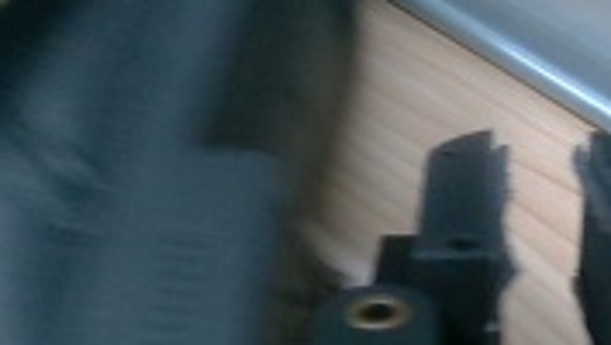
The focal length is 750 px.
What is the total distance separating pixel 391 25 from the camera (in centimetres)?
27.0

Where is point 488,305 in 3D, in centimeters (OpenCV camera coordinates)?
(1.9, 1.4, 7.8)

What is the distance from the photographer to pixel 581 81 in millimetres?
240

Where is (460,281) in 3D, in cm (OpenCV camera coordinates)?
(1.6, 1.1, 7.8)

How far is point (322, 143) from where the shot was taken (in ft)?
0.76

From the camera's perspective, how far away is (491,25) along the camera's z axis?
261 millimetres

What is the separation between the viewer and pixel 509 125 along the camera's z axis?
23.7cm

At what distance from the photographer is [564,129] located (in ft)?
0.77

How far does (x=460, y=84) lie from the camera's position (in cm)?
25.0

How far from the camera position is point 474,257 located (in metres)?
0.08

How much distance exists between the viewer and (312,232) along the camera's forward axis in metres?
0.23

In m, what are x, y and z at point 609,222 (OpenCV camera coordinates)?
(0.036, 0.006, 0.085)
